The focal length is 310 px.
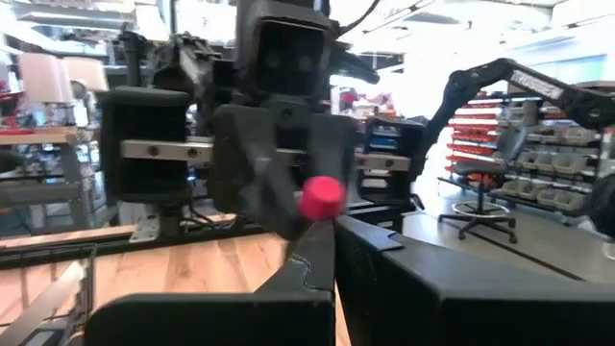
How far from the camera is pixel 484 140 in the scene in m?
3.47

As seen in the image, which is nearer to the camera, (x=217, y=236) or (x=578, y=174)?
(x=217, y=236)

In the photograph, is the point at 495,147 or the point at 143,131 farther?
the point at 495,147

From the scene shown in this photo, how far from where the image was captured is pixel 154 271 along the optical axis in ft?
1.88

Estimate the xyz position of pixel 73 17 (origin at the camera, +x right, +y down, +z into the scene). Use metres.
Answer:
(-3.279, -2.193, 4.271)

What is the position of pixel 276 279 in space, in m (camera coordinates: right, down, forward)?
(-0.007, 0.021, 0.063)

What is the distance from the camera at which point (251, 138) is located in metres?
0.16

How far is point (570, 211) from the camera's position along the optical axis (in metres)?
2.81

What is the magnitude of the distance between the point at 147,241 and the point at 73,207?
65.47 inches

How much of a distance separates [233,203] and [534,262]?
2573mm

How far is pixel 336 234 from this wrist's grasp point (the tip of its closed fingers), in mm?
18

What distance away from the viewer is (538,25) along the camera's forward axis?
484.7cm

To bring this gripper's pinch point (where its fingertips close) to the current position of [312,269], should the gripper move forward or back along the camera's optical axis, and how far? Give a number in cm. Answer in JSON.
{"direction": "back", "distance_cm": 4.3}

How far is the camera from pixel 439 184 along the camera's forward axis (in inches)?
150.11

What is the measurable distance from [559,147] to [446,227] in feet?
4.92

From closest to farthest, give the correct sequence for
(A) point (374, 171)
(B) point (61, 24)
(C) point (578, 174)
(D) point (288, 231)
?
1. (D) point (288, 231)
2. (A) point (374, 171)
3. (C) point (578, 174)
4. (B) point (61, 24)

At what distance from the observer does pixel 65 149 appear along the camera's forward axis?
181.0 centimetres

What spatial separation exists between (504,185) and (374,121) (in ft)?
12.23

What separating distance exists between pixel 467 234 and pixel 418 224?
43.0 centimetres

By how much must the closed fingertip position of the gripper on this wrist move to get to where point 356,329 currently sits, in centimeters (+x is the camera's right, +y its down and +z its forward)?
(0.2, 2.0, -3.0)

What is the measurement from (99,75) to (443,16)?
4.77 meters

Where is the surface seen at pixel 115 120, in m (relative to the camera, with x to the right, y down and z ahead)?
(-0.099, -0.028, 0.157)

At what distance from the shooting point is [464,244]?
2.44 metres

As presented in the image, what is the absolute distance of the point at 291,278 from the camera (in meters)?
0.06

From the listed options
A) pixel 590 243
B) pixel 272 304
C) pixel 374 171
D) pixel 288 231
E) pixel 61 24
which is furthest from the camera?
pixel 61 24

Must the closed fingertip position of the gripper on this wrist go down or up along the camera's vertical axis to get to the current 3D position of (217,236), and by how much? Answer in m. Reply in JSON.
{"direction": "down", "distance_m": 0.121}

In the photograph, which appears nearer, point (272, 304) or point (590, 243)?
point (272, 304)
